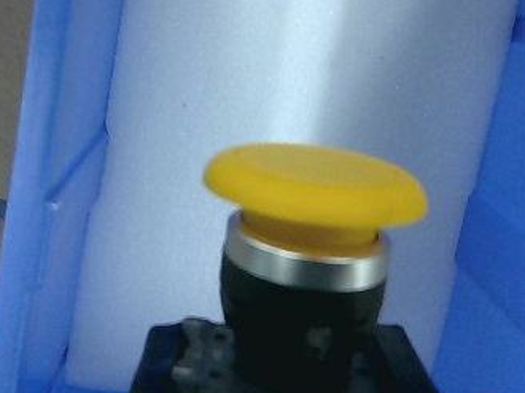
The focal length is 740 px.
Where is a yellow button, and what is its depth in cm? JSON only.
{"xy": [322, 199], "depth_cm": 13.8}
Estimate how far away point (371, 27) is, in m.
0.334
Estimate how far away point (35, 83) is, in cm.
22.5
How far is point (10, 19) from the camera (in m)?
0.361
